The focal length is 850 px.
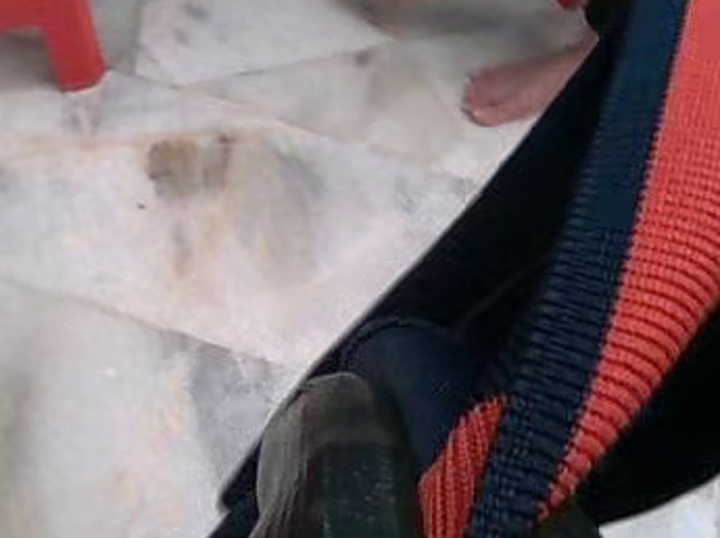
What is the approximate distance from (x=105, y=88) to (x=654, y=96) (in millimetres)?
988

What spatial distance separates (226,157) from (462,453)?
0.942 metres

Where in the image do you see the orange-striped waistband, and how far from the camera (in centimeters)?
(666,236), 7.4 centimeters

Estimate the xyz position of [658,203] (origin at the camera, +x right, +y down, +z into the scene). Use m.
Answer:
(0.026, -0.006, 0.076)

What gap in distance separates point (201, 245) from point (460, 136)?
0.367m

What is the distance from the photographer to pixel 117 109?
98.8 cm

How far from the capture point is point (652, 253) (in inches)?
2.85

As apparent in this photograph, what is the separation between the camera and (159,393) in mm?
814

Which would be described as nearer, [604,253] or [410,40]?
[604,253]

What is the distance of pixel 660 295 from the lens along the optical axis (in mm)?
70

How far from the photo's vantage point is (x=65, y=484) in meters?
0.747

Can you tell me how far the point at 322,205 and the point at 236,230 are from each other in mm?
106

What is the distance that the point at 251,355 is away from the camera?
2.813 feet

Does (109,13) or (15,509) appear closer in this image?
(15,509)

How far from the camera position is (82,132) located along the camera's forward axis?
96.1 centimetres

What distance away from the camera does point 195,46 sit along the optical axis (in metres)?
1.065

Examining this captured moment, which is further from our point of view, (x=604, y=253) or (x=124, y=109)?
(x=124, y=109)

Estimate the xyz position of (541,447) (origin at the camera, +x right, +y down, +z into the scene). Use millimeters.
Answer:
(14, 14, 64)
